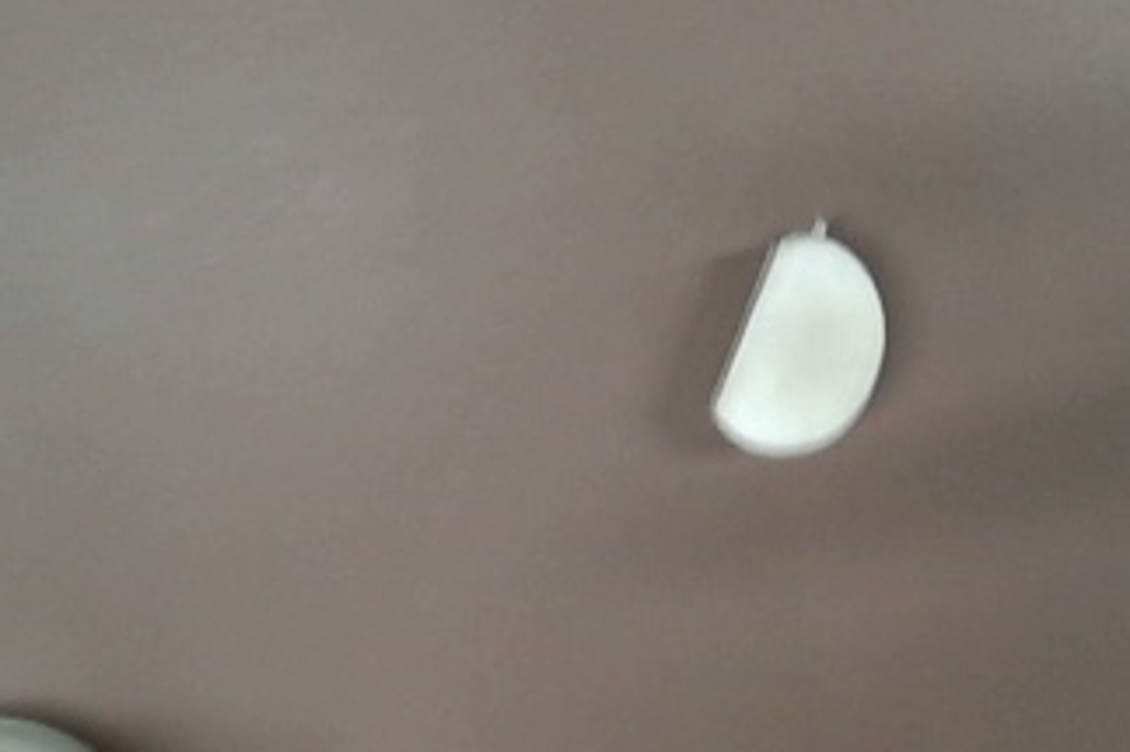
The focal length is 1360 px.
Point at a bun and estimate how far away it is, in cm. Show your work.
Location: (795, 344)
Endpoints: (768, 457), (849, 245)
Size in the image = √((849 − 768)² + (457 − 245)²) = 227 px
Actual size ≈ 6.4 cm
Distance = focal length × actual size ÷ size in the image = 1360 × 6.4 ÷ 227 = 38.3 cm
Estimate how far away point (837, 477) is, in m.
0.43
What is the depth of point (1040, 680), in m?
0.45
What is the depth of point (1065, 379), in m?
0.42
